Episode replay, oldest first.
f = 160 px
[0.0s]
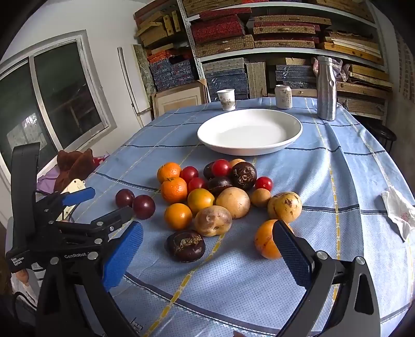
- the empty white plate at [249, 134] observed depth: 37 cm.
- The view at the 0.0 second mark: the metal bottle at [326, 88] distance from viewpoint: 33 cm.
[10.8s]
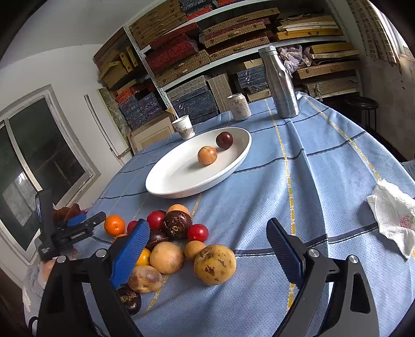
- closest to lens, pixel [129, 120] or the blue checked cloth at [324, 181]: The blue checked cloth at [324, 181].
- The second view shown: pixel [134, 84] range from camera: 143 cm.
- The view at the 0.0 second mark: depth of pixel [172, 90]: 144 cm.
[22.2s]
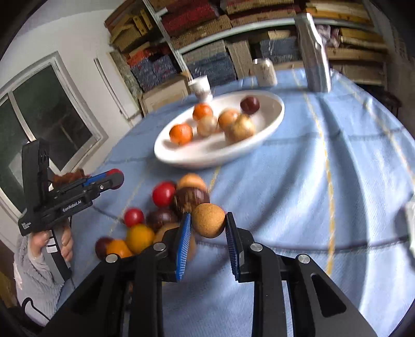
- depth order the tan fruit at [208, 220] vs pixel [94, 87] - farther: Pixel [94, 87].
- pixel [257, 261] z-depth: 7 cm.
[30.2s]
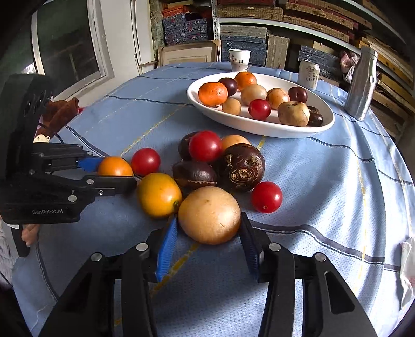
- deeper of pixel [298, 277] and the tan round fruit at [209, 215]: The tan round fruit at [209, 215].
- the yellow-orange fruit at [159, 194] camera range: 11 cm.
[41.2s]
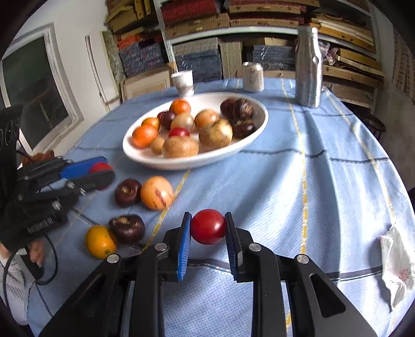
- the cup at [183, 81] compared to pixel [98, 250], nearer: Pixel [98, 250].
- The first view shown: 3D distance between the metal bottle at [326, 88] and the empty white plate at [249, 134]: 31 cm.
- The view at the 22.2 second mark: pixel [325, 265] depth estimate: 9 cm.
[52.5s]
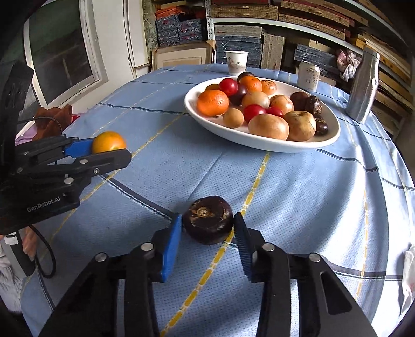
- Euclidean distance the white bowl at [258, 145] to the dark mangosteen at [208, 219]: 9 cm.
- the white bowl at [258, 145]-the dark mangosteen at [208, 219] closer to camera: The dark mangosteen.
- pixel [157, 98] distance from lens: 33 cm.
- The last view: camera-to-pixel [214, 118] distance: 22 cm.
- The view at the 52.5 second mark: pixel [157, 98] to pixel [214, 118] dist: 19 cm.
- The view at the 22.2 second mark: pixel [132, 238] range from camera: 15 cm.
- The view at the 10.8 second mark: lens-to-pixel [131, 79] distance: 144 cm.
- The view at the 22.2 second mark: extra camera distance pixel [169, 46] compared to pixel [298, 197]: 88 cm.
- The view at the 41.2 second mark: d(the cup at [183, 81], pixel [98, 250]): 50 cm.
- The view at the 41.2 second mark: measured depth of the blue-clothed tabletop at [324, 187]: 15 cm.
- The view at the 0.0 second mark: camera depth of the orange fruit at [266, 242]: 14 cm.
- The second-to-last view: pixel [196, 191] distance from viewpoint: 19 cm.
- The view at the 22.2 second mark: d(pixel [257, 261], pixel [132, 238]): 14 cm.
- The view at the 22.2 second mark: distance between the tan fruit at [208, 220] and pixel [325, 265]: 11 cm.
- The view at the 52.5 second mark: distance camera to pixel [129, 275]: 5 cm.
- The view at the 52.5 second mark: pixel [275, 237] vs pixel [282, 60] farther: Pixel [282, 60].
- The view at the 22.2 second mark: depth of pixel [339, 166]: 14 cm.
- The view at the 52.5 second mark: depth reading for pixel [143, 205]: 15 cm.
